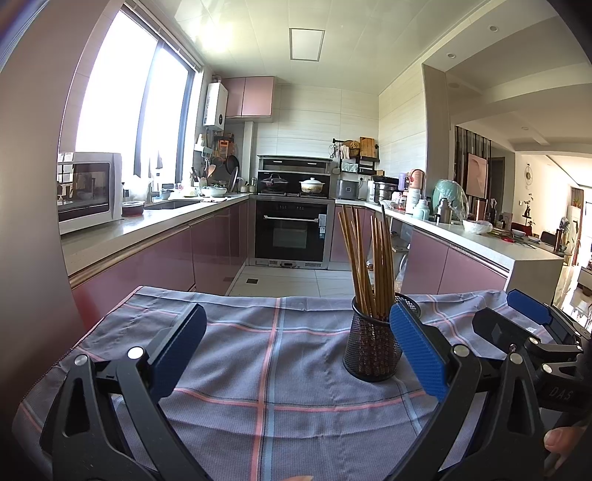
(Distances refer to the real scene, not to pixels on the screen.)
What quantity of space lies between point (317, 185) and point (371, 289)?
2302mm

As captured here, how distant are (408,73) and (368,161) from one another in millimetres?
1296

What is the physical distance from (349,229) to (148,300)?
0.378 metres

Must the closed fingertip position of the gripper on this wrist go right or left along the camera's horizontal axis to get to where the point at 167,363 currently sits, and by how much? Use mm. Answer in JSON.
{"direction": "left", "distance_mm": 50}

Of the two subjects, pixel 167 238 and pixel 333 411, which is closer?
pixel 333 411

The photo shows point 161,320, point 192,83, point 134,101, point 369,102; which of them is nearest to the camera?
point 161,320

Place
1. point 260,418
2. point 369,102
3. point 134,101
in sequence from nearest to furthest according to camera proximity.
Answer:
point 260,418, point 134,101, point 369,102

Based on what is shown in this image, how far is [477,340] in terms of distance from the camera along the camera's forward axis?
0.936 ft

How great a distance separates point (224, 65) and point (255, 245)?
2.110m

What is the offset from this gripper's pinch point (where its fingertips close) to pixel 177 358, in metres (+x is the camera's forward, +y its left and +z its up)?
(-0.056, 0.049, -0.014)

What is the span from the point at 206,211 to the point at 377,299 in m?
1.102

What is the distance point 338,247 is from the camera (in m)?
2.473

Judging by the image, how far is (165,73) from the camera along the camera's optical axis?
133.5 cm

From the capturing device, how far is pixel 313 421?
18.2 centimetres

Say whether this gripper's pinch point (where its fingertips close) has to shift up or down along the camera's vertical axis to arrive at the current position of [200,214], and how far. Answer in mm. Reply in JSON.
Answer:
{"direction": "up", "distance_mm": 161}

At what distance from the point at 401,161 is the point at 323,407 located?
2.365 meters

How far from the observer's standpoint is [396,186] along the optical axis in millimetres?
1991

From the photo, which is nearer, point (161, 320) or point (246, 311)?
point (161, 320)

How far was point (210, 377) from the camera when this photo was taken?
22.3 cm

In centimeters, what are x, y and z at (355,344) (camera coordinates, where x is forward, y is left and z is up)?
(25.3, -7.1, -12.9)

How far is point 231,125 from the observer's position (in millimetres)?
2589

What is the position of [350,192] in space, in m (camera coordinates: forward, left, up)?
(2.417, -0.579, 0.515)

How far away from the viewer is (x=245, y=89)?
2.280 meters

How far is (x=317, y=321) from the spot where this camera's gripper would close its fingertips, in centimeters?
26.6

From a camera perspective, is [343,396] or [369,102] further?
[369,102]

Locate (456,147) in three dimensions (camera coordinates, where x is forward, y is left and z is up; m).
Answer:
(2.775, -2.535, 1.475)

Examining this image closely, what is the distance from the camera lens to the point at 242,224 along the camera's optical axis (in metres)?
2.245
